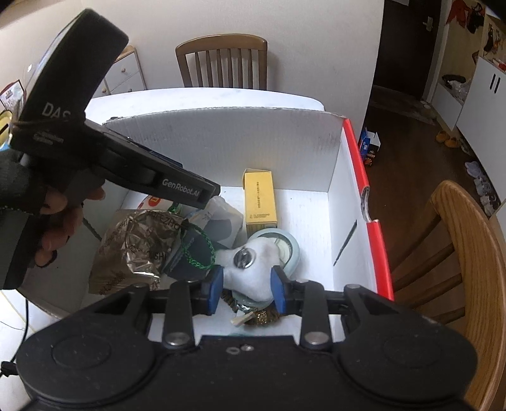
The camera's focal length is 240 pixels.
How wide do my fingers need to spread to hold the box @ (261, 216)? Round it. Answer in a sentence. That'd be about 3 cm.
